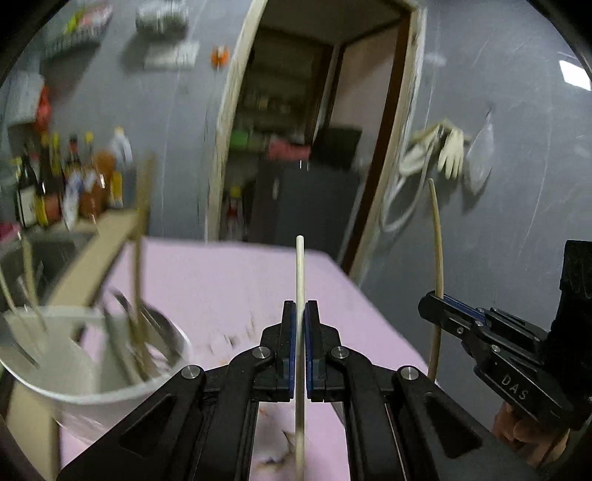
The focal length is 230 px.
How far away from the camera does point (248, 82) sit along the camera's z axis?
1.526 m

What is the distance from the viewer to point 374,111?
1.149 meters

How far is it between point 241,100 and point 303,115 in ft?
1.922

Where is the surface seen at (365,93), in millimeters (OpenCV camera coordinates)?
(457, -1053, 1225)

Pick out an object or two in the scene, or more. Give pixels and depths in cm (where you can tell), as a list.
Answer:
- white utensil holder (122, 389)
- pink table (229, 281): 38.0 cm
- cord (426, 165)
- open doorway (296, 130): 187.4 cm
- pale chopstick (300, 274)

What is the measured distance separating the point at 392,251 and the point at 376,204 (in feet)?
0.818

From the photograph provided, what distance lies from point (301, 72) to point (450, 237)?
1878mm

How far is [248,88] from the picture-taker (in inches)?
61.36

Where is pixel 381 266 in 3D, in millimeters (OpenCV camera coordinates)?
(433, 90, 1118)

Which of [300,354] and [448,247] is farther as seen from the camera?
[448,247]

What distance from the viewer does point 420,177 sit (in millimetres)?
810

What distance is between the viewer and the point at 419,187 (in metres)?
0.812

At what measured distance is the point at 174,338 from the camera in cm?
11.1

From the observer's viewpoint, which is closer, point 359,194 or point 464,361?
point 464,361

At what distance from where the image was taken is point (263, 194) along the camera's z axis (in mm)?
1411

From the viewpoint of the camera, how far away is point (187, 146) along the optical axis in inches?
23.63

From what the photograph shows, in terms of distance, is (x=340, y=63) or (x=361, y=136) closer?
(x=361, y=136)

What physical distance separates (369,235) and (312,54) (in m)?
1.819
